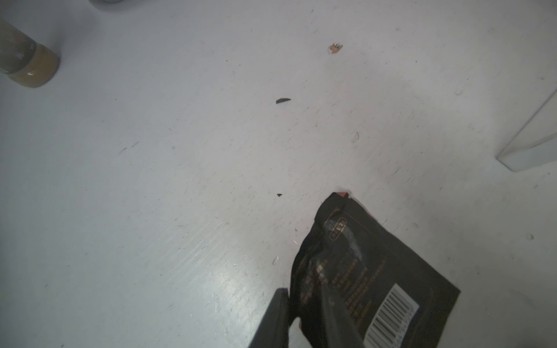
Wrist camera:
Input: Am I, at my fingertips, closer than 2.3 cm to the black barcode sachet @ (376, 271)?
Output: nope
